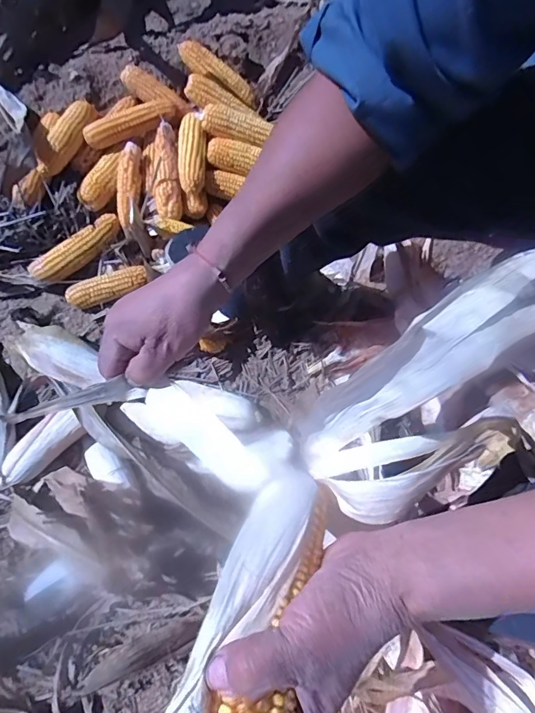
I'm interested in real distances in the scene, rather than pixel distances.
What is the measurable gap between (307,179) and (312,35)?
9.6 cm

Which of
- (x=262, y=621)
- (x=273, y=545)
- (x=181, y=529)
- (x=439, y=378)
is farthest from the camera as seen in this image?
(x=181, y=529)

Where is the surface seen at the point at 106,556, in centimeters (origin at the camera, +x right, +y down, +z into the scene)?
(-21.1, 26.3, 58.0)

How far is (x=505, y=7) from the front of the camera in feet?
0.764

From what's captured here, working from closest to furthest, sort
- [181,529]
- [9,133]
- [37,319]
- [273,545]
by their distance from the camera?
[273,545]
[181,529]
[37,319]
[9,133]

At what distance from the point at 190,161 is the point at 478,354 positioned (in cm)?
71.8

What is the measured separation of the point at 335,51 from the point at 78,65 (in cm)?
77.1

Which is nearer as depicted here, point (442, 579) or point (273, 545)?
point (442, 579)

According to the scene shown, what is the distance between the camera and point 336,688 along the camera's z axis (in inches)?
8.80

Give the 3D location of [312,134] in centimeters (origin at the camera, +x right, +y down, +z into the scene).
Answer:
(3.2, -16.1, 32.1)

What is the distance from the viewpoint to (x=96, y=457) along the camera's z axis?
2.238ft

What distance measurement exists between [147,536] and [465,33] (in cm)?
62.6

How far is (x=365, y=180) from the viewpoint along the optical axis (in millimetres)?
348

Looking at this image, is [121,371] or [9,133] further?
[9,133]

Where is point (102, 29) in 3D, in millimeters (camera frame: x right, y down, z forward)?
(-312, -619, 834)

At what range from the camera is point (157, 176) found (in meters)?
0.773

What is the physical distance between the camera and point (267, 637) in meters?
0.212

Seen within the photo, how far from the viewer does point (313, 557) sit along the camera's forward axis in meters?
0.268

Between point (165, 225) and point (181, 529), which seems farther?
point (165, 225)

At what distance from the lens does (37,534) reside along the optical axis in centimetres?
59.7

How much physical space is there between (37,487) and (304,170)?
637 millimetres

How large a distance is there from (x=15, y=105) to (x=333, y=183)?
0.804 meters

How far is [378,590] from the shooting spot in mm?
227
